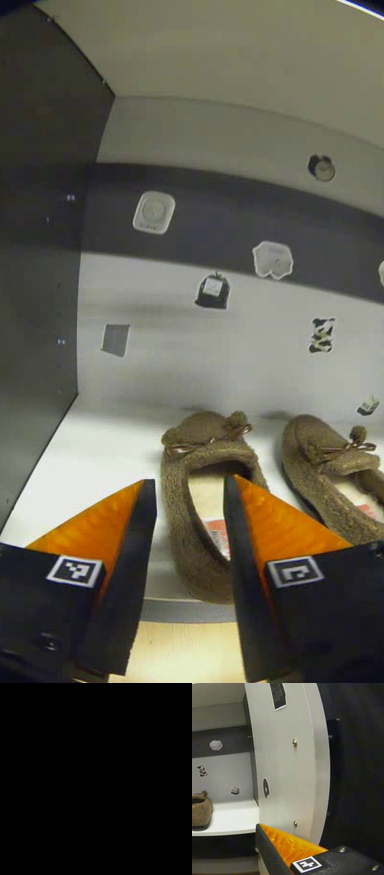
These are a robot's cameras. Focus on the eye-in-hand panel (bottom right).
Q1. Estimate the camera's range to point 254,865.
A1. Maybe 51.2 cm.

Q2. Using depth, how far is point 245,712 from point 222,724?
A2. They're about 11.0 cm apart.

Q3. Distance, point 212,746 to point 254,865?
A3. I get 55.9 cm.

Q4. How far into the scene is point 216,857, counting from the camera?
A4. I'd estimate 52.4 cm.

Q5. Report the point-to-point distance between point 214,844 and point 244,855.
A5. About 14.5 cm apart.

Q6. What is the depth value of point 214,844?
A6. Roughly 59.9 cm.

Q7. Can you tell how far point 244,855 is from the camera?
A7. About 56.5 cm.

